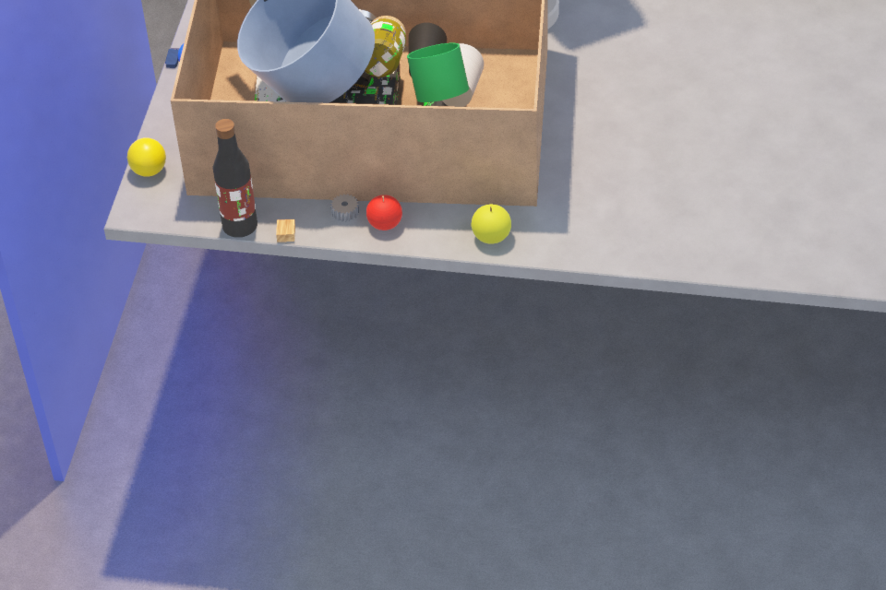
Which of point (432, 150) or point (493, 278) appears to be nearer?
point (432, 150)

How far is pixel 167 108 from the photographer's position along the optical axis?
149.33 inches

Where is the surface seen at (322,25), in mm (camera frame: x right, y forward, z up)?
(-204, 3605, 458)

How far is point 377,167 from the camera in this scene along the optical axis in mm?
3557

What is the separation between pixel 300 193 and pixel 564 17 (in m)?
0.65

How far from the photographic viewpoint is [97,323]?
4280 mm

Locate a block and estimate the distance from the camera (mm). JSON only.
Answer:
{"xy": [285, 230], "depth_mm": 3554}

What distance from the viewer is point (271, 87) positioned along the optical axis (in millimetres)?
3501

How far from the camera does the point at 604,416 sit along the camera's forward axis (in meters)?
4.22

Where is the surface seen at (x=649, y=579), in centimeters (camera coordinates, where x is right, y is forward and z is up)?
(38.4, 395.7, -53.0)

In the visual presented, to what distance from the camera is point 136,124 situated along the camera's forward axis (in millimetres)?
4420

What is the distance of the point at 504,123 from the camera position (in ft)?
11.35

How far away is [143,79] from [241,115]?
1.01 metres

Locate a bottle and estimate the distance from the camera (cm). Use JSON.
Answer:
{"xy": [233, 183], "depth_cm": 347.8}

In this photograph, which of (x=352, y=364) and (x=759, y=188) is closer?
(x=759, y=188)

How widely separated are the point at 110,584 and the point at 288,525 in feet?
1.16

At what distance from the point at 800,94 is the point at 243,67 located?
100.1cm

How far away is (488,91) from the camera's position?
3788mm

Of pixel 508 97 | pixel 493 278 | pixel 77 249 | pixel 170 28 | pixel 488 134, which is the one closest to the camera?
pixel 488 134
